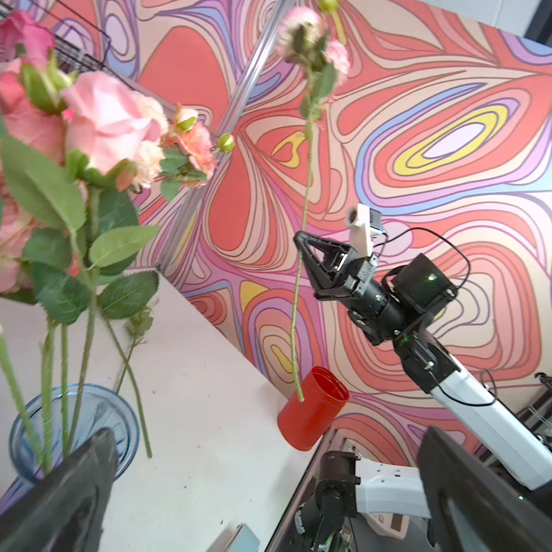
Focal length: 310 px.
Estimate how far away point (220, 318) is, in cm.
100.5
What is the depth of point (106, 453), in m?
0.092
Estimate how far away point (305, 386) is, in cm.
70.7
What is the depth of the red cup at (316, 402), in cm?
70.0
